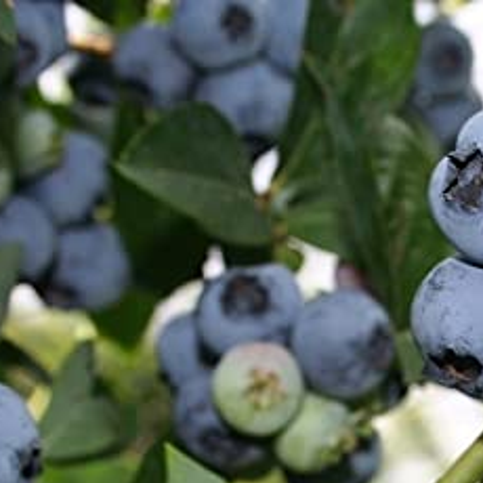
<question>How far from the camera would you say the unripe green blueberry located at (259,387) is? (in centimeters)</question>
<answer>33.1</answer>
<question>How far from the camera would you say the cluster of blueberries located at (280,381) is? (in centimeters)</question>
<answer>33.2</answer>
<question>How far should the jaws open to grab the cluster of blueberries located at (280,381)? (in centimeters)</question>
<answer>3.1</answer>
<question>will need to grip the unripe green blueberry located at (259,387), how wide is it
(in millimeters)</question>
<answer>11</answer>
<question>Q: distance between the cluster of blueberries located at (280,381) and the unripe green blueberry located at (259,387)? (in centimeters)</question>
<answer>0.3</answer>
